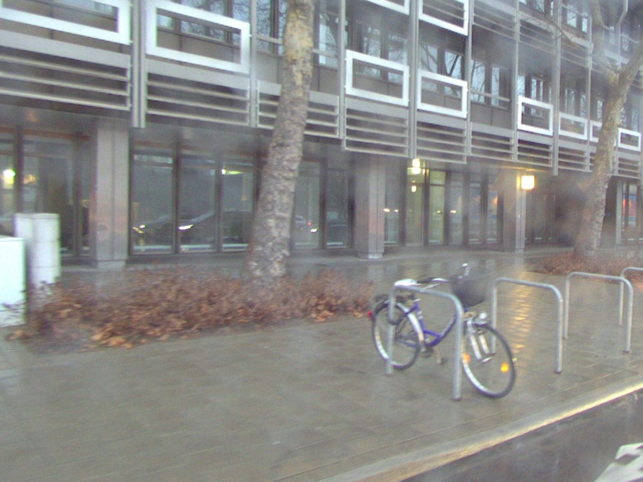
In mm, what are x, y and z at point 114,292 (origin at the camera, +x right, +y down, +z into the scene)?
(-2624, 625, 7846)

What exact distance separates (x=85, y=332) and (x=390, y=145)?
1203 cm

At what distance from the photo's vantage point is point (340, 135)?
14.5m

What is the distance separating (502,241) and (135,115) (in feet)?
59.7

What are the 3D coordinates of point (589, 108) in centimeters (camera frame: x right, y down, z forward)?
(1071, -511, 2166)

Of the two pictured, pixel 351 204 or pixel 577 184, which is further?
pixel 577 184

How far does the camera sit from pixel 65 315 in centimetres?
746

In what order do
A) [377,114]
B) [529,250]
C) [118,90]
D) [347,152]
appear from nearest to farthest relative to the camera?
[118,90]
[377,114]
[347,152]
[529,250]

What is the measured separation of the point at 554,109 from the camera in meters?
20.1

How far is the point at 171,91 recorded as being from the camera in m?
13.2

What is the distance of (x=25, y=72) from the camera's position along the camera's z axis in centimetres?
1161

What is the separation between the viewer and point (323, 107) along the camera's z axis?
1435cm

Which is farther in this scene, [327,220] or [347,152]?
[327,220]

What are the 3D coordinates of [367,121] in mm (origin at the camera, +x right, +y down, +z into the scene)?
(1343, -3304, 16424)

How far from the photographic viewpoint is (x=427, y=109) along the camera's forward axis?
17.9m

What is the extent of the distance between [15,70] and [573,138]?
19823 millimetres

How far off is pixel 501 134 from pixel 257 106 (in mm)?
9880

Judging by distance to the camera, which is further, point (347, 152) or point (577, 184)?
point (577, 184)

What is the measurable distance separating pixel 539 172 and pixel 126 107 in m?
18.5

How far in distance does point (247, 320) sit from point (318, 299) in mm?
1130

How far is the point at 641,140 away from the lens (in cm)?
2442

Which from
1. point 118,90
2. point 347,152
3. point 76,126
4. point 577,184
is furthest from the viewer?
point 577,184

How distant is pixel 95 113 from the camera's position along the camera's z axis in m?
12.6
